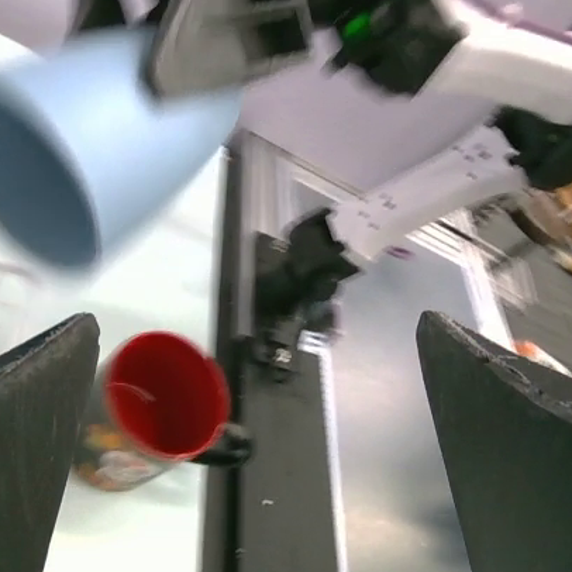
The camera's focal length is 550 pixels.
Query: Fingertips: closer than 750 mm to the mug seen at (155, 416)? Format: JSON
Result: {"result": true}
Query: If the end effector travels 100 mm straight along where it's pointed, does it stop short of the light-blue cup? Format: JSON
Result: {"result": false}
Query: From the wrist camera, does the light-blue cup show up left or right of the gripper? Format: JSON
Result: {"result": "left"}
